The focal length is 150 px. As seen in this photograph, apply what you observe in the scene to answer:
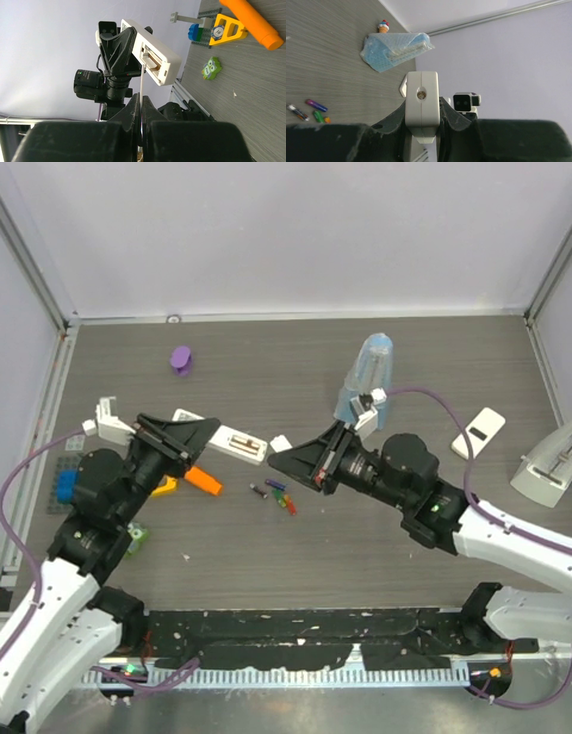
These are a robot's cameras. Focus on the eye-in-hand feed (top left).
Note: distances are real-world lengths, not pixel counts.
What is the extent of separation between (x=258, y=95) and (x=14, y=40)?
864 millimetres

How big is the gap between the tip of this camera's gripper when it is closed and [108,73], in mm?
121

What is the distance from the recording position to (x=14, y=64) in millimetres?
638

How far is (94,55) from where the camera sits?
2.213 feet

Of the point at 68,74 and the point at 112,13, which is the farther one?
the point at 68,74

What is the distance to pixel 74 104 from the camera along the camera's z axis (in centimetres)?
74.9

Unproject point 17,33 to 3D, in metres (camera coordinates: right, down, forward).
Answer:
(-0.520, -0.196, 0.596)

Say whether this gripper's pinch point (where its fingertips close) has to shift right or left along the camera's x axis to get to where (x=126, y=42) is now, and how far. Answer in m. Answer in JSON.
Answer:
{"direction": "left", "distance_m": 0.021}

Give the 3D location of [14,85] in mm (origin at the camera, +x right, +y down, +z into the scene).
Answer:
(-605, 19, 672)

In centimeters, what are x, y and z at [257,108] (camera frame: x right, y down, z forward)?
(24.4, 5.7, 31.0)

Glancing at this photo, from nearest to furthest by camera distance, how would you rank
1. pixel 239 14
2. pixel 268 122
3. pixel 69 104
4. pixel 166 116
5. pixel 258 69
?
pixel 268 122
pixel 258 69
pixel 239 14
pixel 166 116
pixel 69 104

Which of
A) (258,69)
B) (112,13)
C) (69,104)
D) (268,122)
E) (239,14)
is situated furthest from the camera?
(69,104)

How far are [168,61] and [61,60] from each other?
0.660 m

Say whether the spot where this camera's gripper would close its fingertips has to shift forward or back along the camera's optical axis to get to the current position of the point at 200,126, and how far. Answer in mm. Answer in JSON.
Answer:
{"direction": "back", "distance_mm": 116}

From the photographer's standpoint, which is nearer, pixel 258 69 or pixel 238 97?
pixel 258 69

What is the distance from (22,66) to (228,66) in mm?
820

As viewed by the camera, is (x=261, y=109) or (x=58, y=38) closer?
(x=261, y=109)

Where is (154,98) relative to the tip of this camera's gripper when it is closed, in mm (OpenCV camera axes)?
(61, 76, 658)

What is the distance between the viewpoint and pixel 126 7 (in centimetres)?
61.8

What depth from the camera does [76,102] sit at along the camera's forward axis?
2.457 ft

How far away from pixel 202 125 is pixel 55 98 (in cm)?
83.0

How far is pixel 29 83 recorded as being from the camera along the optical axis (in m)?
0.678

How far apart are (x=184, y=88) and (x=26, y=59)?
0.714m

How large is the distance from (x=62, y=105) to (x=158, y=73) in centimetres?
73.5

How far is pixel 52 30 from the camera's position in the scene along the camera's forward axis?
2.002 feet

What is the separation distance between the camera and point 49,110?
29.28 inches

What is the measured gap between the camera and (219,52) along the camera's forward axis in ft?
1.469
